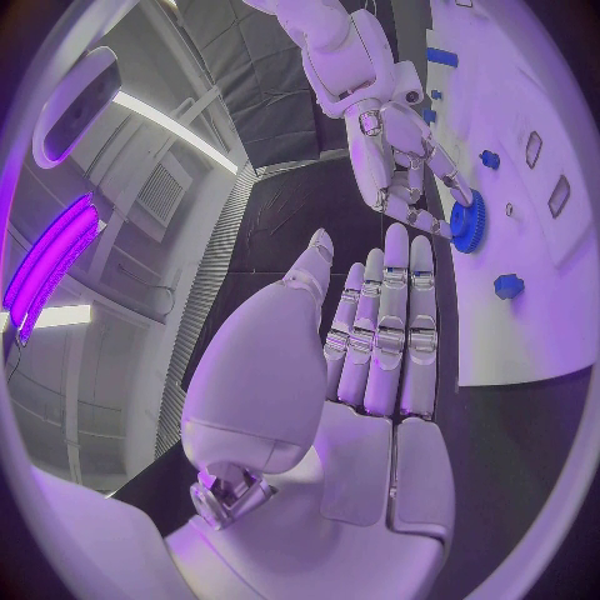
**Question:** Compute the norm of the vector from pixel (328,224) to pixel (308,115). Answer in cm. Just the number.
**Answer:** 66.5

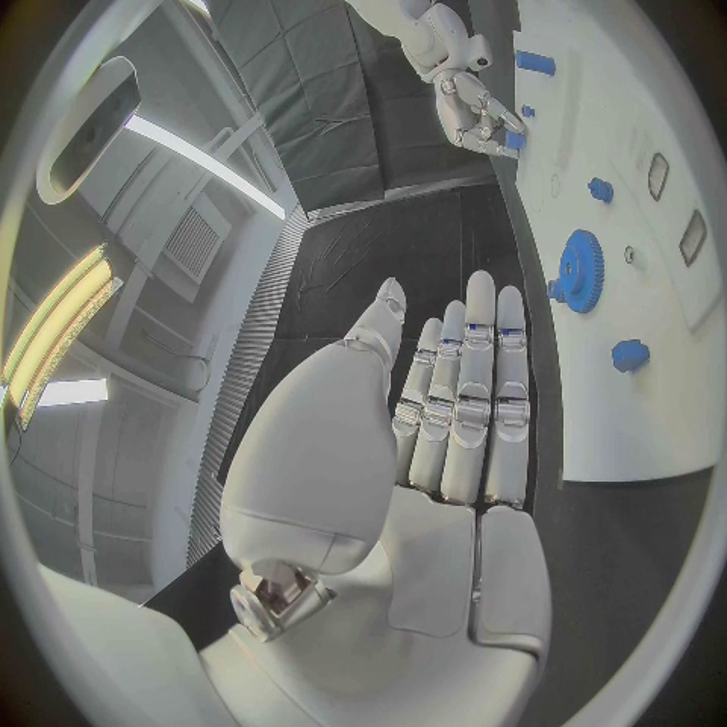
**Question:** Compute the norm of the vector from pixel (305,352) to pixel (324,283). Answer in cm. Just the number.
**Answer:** 34.8

